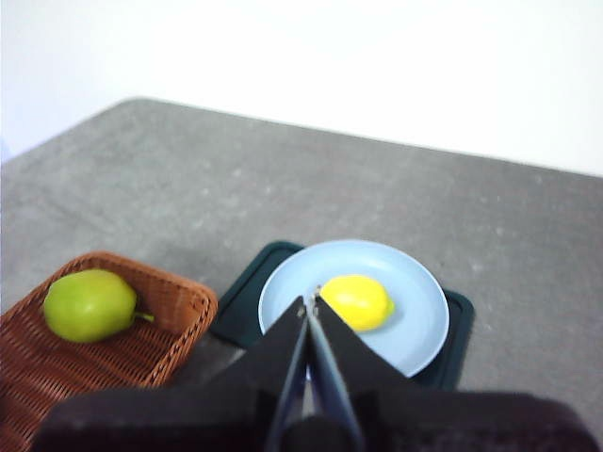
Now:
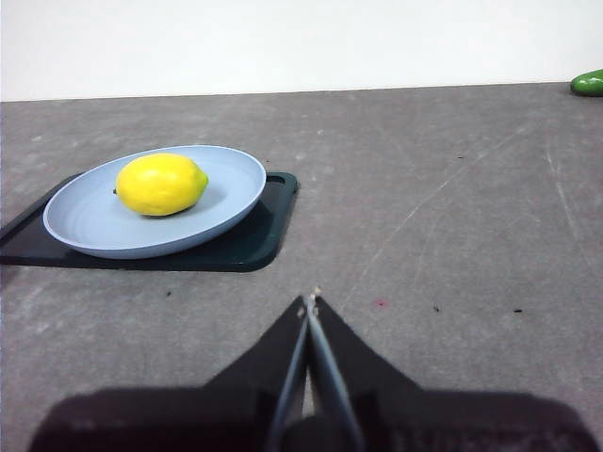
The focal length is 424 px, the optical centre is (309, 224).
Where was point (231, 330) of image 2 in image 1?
out of view
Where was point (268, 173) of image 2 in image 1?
[446, 293]
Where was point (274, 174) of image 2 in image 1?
[452, 296]
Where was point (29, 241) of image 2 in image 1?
[239, 321]
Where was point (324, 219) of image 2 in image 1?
[498, 375]
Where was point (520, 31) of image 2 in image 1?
out of view
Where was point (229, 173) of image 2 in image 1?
[409, 286]
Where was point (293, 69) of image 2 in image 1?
[480, 134]
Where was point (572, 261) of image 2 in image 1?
out of view
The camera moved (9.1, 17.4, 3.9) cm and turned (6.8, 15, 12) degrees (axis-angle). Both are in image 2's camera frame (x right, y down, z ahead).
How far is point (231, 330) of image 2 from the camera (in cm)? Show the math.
Same point in image 1: out of view, so can't triangulate
Estimated depth ~ 29.1 cm
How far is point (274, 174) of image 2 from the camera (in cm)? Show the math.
Same point in image 1: (452, 296)
Lens distortion: small
Corrected for the turn = (452, 296) rotated by (-6.8, -15, -12) degrees = (355, 324)
Parallax in y = 324 - 174 = 150 px
Pixels from centre = 324 - 224 = 100 px
Depth = (focal length * move down - pixels from centre * move ahead) / parallax = (424 * 17.4 - 100 * 3.9) / 150 = (7377.6 - 390) / 150 = 6987.6 / 150 = 46.6 cm
